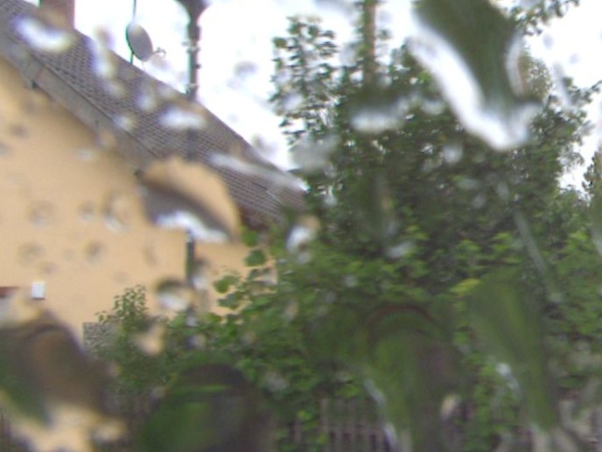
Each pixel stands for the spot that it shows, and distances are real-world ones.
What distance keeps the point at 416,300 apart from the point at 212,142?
53.9ft

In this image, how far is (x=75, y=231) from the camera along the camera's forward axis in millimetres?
15679

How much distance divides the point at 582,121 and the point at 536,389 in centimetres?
190

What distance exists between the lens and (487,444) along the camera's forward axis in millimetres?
4784

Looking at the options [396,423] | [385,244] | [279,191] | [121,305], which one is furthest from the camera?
[279,191]

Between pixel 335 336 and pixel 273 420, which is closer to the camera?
pixel 273 420

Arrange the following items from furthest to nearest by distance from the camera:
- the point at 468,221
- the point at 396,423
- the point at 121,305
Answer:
the point at 121,305 > the point at 468,221 > the point at 396,423

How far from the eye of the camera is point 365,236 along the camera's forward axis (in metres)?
5.93

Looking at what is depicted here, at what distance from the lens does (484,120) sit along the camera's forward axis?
5882 mm

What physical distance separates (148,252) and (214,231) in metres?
1.53

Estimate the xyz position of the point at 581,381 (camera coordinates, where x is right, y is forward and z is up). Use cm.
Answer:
(158, 503, -84)

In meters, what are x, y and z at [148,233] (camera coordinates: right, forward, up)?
(-2.24, 15.21, -0.15)

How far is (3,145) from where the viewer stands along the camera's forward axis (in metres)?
16.3

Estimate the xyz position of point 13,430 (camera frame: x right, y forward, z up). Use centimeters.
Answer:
(-222, 797, -159)

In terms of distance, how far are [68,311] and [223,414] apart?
10116mm

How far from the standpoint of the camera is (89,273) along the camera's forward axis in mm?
15480

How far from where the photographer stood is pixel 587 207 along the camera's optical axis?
536 inches

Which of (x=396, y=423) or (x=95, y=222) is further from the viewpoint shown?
(x=95, y=222)

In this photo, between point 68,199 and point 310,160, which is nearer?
point 310,160

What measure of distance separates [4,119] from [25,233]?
1.79 m

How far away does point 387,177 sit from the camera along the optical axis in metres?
5.89

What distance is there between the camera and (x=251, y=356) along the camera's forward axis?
6.32 metres

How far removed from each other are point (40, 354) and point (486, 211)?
36.5 feet
